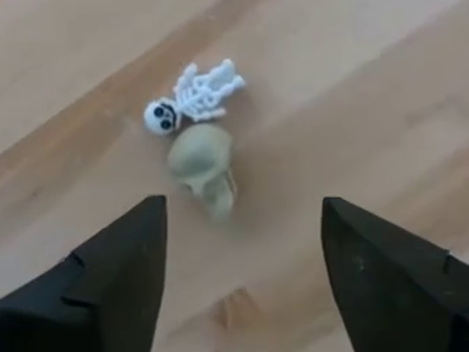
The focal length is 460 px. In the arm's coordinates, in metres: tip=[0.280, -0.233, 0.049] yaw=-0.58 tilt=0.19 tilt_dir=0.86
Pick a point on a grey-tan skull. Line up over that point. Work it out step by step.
Grey-tan skull: at (202, 147)
Where the gripper would land: (231, 172)
Offset right in the image ≈ -0.010 m
Offset up in the image ≈ 0.009 m
Image right, in the arm's axes = (cos(yaw), sin(yaw)) = (cos(-0.58), sin(-0.58)) = (0.836, -0.548)
Image up, in the arm's axes = (-sin(yaw), cos(yaw)) = (0.548, 0.836)
Move = offset right × image right + offset up × image up = -0.010 × (0.836, -0.548) + 0.009 × (0.548, 0.836) = (-0.003, 0.013) m
Target = tip + move = (0.280, -0.233) + (-0.003, 0.013) = (0.277, -0.220) m
Length of the move = √((-0.003)² + 0.013²) = 0.013 m
Lined up before the move (within 0.02 m)? 0.013 < 0.02, so yes
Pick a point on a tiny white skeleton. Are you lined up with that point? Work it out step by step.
Tiny white skeleton: at (202, 90)
Where the gripper would land: (231, 172)
Offset right in the image ≈ -0.009 m
Offset up in the image ≈ 0.027 m
Image right, in the arm's axes = (cos(yaw), sin(yaw)) = (cos(-0.58), sin(-0.58)) = (0.836, -0.548)
Image up, in the arm's axes = (-sin(yaw), cos(yaw)) = (0.548, 0.836)
Move = offset right × image right + offset up × image up = -0.009 × (0.836, -0.548) + 0.027 × (0.548, 0.836) = (0.007, 0.028) m
Target = tip + move = (0.280, -0.233) + (0.007, 0.028) = (0.287, -0.205) m
Length of the move = √(0.007² + 0.028²) = 0.029 m
Lined up (within 0.02 m)? 0.029 ≥ 0.02, so no
